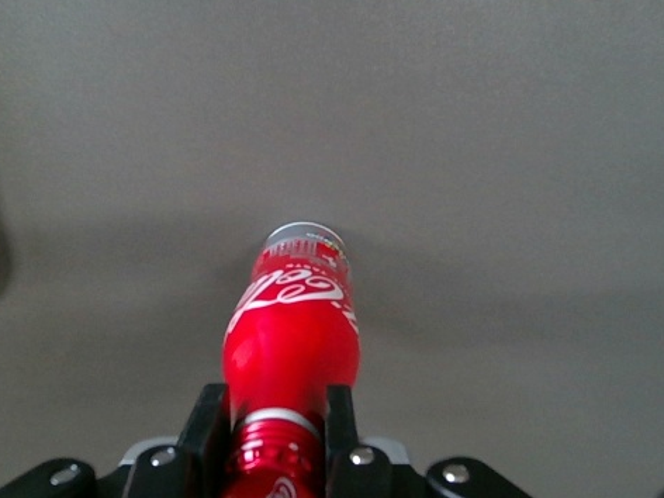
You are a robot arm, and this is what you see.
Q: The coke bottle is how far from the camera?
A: 161 millimeters
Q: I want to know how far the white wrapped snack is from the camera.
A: not visible
